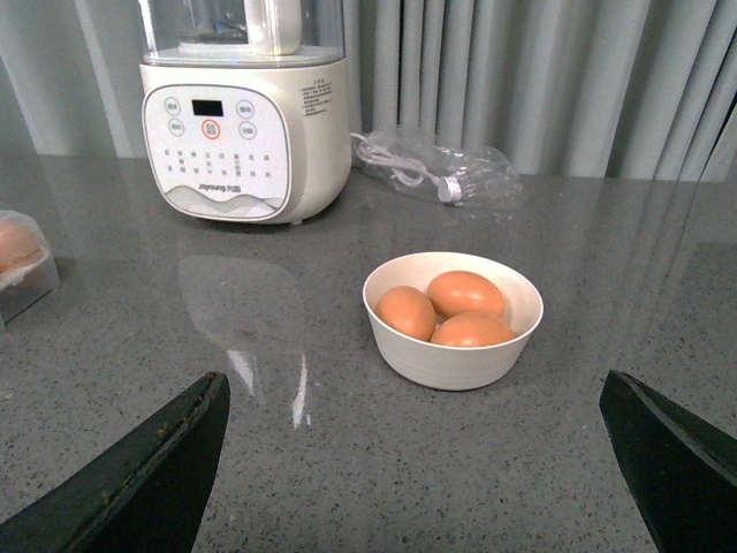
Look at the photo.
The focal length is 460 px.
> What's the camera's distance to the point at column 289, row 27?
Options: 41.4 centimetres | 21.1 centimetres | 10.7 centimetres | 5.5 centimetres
41.4 centimetres
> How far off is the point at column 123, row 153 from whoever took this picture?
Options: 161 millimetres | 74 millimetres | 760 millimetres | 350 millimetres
760 millimetres
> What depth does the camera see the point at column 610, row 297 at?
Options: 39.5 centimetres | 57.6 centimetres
39.5 centimetres
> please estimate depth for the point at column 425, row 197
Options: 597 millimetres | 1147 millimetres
597 millimetres
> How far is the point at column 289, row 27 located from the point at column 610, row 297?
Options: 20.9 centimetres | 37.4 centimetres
37.4 centimetres
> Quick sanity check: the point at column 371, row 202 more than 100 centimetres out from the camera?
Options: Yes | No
No
